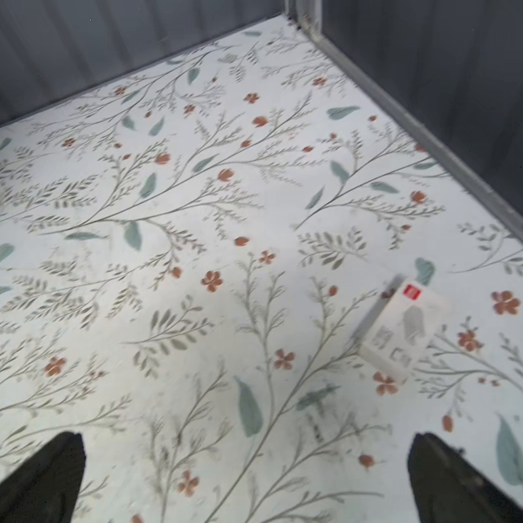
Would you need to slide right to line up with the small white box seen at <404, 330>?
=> Yes
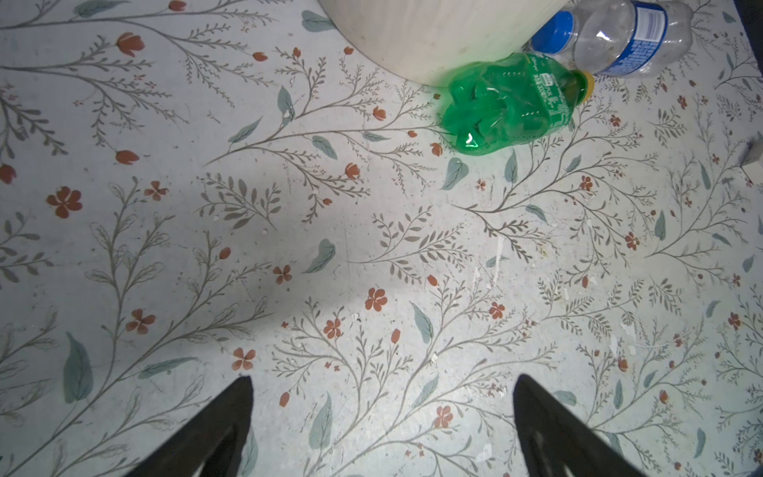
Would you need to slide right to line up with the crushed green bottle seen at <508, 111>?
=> Yes
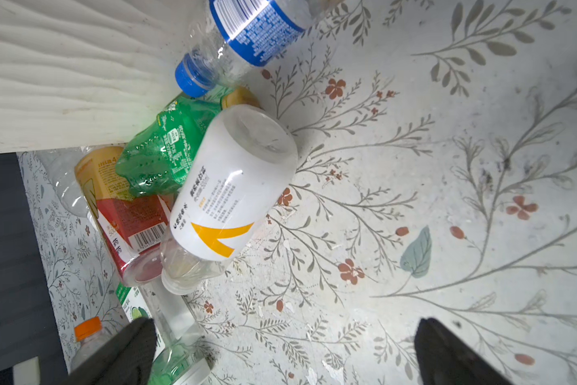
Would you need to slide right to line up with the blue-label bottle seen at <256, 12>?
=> No
